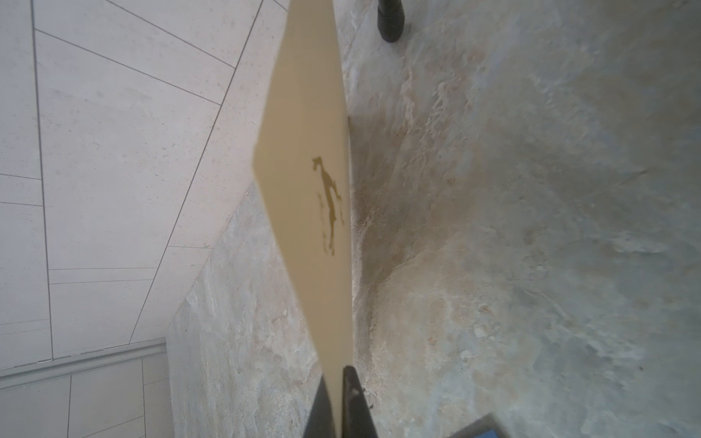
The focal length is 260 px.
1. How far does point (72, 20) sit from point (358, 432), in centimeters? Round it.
27 cm
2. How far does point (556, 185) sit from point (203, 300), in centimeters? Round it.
51 cm
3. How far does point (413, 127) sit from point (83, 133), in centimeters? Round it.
28 cm
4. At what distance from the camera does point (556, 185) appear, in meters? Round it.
0.13 m
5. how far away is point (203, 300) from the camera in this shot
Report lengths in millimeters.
448 mm
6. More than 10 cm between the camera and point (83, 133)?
yes
